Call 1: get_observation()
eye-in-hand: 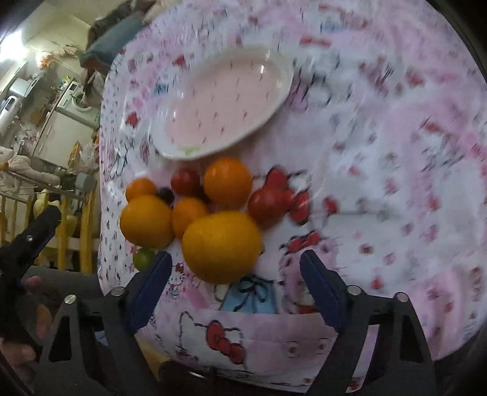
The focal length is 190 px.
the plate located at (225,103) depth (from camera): 8.6 in
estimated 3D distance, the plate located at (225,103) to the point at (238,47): 4.1 in
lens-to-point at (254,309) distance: 5.1 in
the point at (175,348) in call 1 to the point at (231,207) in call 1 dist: 6.7 in
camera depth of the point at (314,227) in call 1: 5.1 in
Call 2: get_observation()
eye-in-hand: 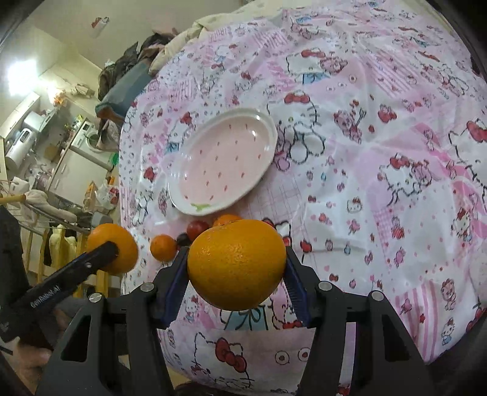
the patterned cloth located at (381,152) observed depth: 6.5 in
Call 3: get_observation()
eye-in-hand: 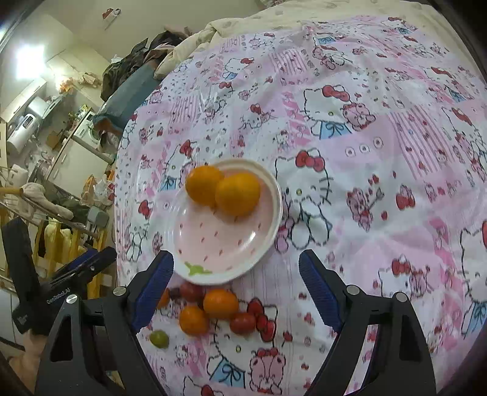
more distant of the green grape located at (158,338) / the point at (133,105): the point at (133,105)
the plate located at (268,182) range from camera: 10.0 in
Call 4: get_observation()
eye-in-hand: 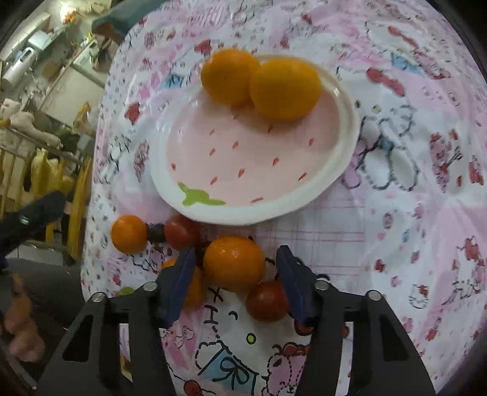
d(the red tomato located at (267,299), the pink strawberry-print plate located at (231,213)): 2.5 in
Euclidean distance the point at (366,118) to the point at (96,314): 8.2 in
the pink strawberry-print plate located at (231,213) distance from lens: 5.1 in
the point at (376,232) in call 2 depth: 5.3 in
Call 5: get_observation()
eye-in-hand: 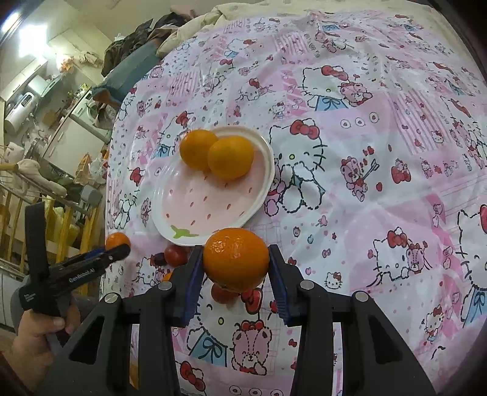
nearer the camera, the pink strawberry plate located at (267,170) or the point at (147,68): the pink strawberry plate located at (267,170)
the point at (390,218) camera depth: 5.9 in
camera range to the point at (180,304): 2.7 in
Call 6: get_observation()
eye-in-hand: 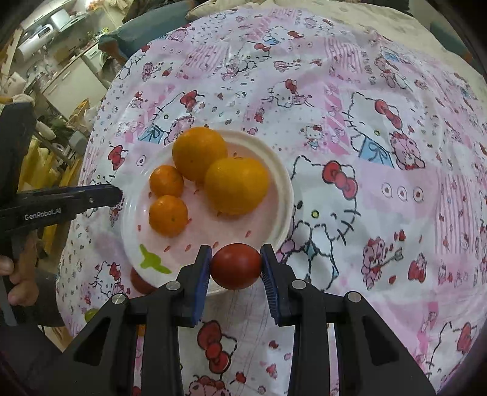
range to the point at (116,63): 19.3 in
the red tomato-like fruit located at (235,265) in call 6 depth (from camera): 4.1 in
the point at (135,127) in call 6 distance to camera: 11.2 in
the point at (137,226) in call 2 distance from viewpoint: 13.2 in
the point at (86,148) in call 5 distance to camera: 73.0 in
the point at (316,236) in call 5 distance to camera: 6.7 in
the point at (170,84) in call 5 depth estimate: 17.9 in
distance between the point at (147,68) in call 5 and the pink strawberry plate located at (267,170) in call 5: 27.2 in
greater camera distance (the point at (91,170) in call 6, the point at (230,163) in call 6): the point at (91,170) in call 6
